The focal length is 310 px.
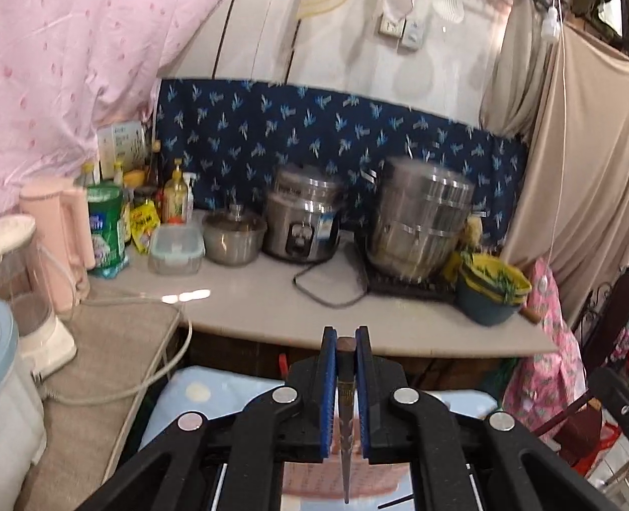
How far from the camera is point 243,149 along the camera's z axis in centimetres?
104.3

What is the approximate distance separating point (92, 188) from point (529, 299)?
4.696 ft

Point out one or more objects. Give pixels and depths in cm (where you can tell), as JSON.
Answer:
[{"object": "pink holder", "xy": [335, 479], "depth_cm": 31.7}, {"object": "chopstick", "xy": [345, 431]}]

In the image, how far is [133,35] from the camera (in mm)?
606

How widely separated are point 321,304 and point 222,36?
1.037 m

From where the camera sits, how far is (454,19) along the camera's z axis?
0.736 metres

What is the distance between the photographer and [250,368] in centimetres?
79.9

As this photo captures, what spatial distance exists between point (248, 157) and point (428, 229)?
67.6cm

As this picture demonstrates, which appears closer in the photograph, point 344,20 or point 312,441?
point 312,441

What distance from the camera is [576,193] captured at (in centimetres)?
89.3

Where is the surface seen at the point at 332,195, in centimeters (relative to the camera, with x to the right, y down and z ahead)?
(4.8, -16.9, 85.8)

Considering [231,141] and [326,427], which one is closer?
[326,427]

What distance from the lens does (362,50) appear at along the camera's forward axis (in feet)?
3.186

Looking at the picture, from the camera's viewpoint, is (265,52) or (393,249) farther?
(265,52)

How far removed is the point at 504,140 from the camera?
98.6cm

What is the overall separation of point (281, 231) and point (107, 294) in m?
0.498

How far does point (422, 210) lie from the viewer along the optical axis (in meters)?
0.750

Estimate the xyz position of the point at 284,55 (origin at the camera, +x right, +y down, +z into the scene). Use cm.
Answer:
(-13.0, -74.3, 97.6)
